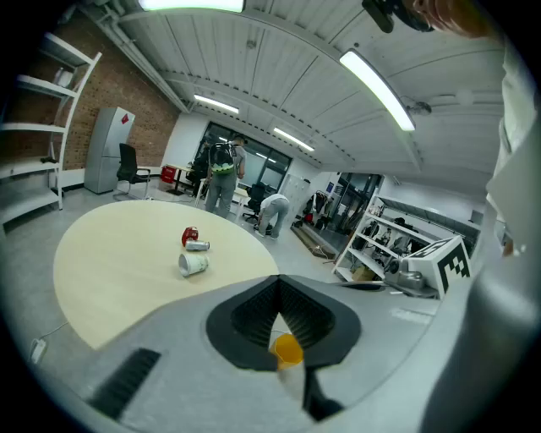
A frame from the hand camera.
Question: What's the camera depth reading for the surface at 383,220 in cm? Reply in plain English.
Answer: The surface at 383,220 sits about 180 cm away.

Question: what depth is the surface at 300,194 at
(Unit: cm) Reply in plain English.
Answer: Somewhere near 481 cm.

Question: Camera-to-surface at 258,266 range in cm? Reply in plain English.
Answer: Its depth is about 59 cm.

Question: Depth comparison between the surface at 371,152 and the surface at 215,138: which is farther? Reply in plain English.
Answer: It's the surface at 215,138.

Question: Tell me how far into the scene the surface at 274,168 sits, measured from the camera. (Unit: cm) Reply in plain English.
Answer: 498 cm.

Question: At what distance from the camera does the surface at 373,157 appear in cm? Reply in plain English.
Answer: I'd say 256 cm.

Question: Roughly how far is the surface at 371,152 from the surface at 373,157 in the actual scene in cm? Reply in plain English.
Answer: ~23 cm

